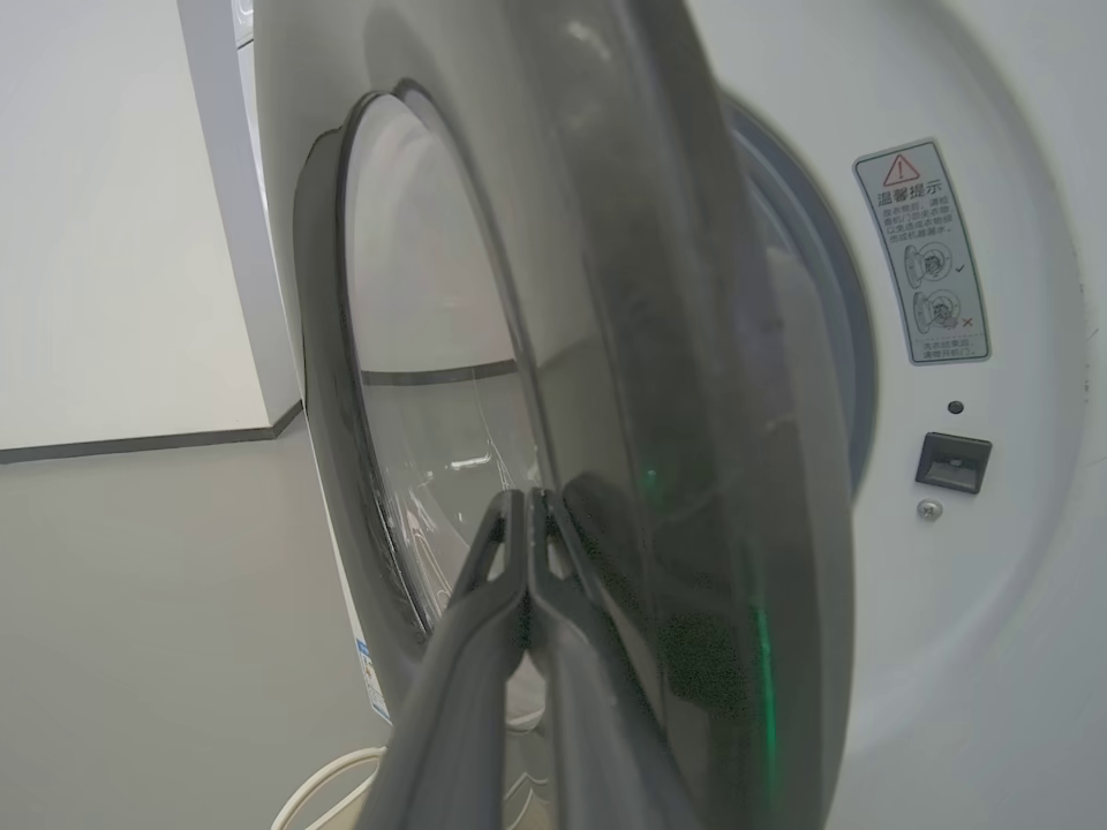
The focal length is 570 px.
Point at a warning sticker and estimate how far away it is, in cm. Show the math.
Location: (901, 174)
Endpoints: (895, 149), (958, 360)
Span in pixels = sqrt((958 - 895)^2 + (360 - 149)^2) = 220 px
True span: about 7.0 cm
Depth = focal length * true span / span in pixels = 570 * 7.0 / 220 = 18.1 cm
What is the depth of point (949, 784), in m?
0.204
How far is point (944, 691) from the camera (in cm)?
20.4
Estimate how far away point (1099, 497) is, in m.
0.154
